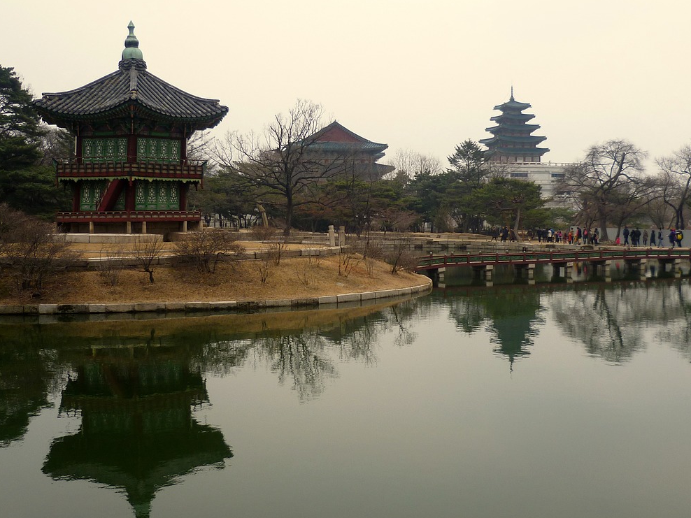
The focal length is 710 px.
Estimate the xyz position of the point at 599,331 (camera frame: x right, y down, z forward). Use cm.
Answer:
(889, 253, 2449)

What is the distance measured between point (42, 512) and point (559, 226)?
62050 mm

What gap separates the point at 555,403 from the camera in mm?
15350

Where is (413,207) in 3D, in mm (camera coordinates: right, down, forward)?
(6280, -4754, 64895)

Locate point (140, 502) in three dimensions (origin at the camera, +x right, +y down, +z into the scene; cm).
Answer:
(-300, 358, 1058)

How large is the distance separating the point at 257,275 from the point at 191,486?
59.8 ft

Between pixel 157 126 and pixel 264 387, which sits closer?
pixel 264 387

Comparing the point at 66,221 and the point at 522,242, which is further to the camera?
the point at 522,242

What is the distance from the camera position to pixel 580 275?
44010 mm

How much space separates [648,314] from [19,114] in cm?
3762

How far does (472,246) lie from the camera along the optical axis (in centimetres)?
5585

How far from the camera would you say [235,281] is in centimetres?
2829

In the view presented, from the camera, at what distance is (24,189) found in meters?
39.4

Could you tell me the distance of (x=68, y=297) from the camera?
84.4 feet

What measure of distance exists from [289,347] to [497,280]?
885 inches

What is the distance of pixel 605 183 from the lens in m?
54.9

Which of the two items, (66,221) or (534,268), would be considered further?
(534,268)

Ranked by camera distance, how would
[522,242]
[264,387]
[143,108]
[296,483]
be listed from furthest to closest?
[522,242] → [143,108] → [264,387] → [296,483]

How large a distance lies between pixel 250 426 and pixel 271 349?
684cm

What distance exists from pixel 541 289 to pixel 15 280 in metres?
24.6

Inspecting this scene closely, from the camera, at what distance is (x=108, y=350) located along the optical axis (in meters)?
20.2

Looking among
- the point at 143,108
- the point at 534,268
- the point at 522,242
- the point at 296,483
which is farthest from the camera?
the point at 522,242

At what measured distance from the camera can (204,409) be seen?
1519 cm
